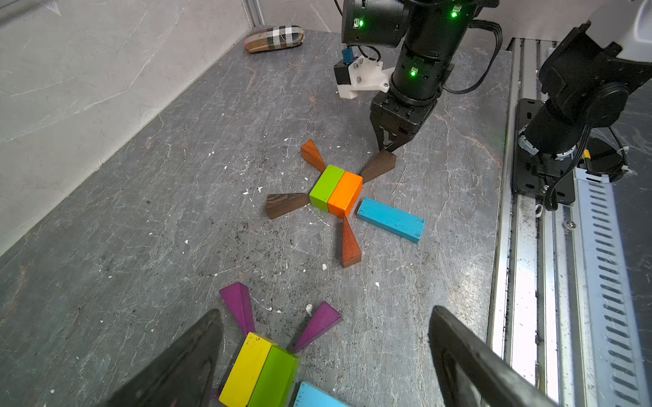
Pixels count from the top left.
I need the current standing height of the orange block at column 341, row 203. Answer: 2.8 centimetres
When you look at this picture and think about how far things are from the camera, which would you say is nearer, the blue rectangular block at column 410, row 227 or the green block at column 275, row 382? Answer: The green block
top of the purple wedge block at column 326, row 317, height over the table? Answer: 3.0 centimetres
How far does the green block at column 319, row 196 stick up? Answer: 2.9 centimetres
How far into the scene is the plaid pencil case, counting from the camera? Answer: 59.6 centimetres
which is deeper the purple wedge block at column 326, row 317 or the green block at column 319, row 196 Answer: The green block
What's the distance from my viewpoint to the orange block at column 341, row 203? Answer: 32.2 centimetres
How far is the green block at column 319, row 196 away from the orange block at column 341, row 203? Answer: 3.3 centimetres
